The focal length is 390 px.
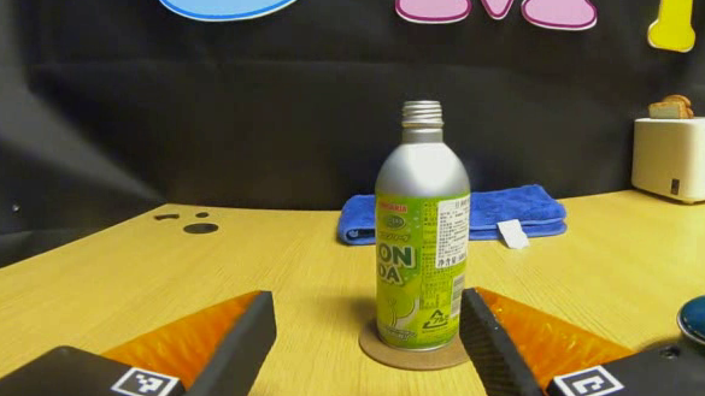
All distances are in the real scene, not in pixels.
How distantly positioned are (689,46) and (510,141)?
469 mm

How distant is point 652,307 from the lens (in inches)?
9.56

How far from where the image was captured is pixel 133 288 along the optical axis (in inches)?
13.07

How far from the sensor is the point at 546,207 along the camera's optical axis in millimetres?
491

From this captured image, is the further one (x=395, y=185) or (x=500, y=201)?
(x=500, y=201)

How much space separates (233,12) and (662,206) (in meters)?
0.74

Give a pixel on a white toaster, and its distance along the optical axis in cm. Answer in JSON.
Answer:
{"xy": [682, 157], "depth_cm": 46.0}

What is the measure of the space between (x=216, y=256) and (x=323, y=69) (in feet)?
1.01

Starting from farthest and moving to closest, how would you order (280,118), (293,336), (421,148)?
(280,118), (293,336), (421,148)

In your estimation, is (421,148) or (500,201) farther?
(500,201)

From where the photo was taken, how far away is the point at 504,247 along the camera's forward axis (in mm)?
439

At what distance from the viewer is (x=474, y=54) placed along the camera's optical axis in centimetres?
48.1

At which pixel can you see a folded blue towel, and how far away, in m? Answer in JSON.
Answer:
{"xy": [517, 211], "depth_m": 0.493}

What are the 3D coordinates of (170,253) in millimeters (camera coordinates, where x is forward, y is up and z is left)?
(428, -85, 217)

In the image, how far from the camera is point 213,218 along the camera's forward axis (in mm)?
568

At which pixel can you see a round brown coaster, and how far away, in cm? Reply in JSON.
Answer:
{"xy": [415, 359], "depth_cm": 23.7}

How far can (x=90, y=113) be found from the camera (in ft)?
1.61

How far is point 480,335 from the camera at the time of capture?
4.80 inches

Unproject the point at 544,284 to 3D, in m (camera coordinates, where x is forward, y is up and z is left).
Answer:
(0.329, -0.103, -0.178)

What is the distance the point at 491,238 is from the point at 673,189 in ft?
1.22
